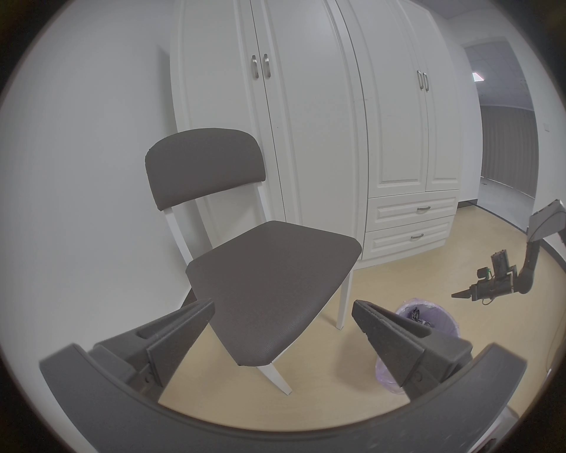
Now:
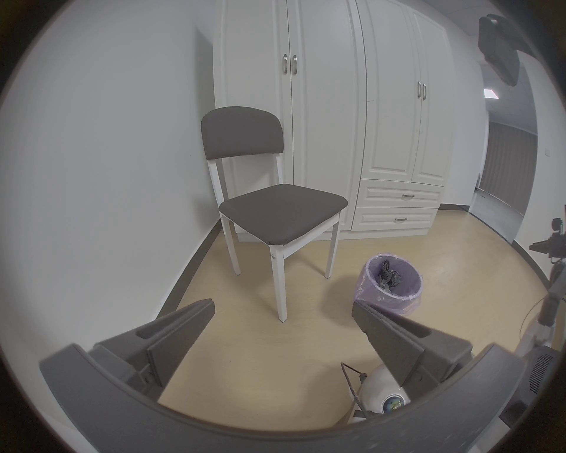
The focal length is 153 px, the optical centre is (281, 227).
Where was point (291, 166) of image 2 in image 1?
[280, 195]
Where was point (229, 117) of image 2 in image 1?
[182, 146]
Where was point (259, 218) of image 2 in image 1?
[229, 304]
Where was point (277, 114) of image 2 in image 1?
[252, 130]
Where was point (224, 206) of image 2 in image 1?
[190, 271]
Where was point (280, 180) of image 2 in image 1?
[267, 217]
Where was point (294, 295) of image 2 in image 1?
[300, 357]
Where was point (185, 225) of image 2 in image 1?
[163, 279]
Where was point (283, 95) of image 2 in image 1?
[257, 105]
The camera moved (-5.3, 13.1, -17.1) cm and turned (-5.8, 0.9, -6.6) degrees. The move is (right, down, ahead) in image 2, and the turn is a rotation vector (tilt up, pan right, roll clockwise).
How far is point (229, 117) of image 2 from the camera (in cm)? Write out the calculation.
In image 1: (182, 146)
Lens distortion: too large to triangulate
Depth ≈ 49.2 cm
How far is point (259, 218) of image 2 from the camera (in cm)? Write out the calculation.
In image 1: (229, 304)
Lens distortion: too large to triangulate
Depth ≈ 44.1 cm
